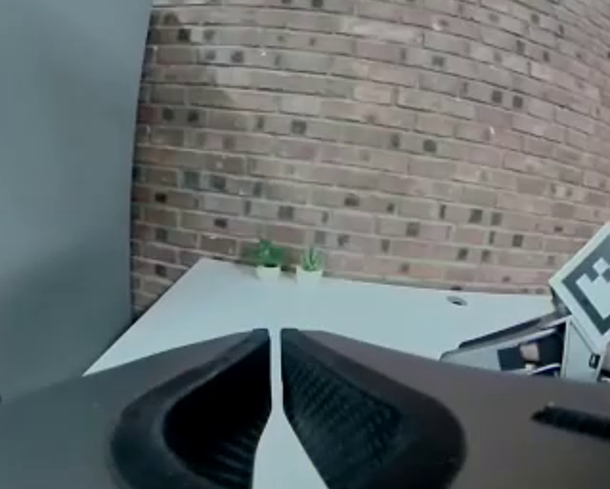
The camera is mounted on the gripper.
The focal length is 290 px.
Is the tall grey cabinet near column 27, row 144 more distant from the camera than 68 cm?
no
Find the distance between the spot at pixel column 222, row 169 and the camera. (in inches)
about 28.9 in
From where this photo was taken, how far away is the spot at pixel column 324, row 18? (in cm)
about 61.6 cm
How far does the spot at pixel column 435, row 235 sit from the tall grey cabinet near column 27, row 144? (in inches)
about 37.6 in
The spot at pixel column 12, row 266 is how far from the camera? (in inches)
about 12.9 in
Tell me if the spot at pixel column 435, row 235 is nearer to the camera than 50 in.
yes
